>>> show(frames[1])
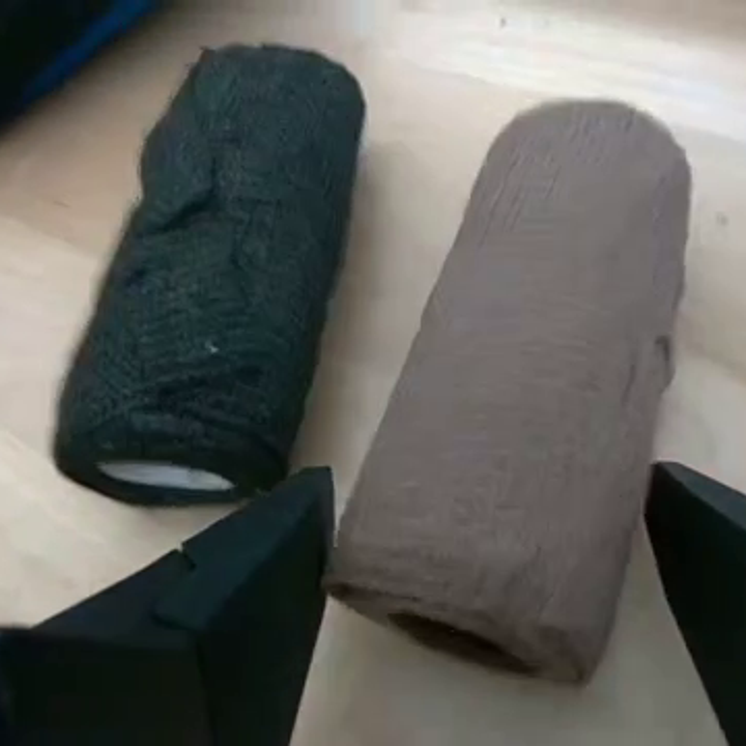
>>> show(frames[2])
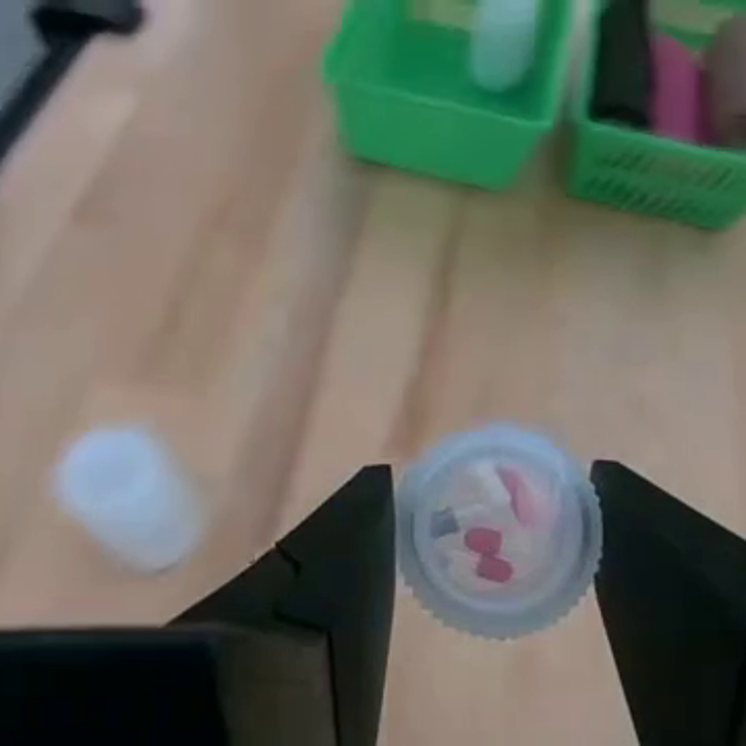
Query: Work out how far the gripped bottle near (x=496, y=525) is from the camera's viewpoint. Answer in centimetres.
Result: 8.8
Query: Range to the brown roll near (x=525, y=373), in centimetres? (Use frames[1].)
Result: 9.0
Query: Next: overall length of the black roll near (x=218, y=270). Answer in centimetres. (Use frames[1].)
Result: 10.1
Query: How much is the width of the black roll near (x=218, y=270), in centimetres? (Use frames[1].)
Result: 4.2
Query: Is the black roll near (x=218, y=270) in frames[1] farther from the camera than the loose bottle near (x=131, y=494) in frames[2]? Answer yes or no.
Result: No
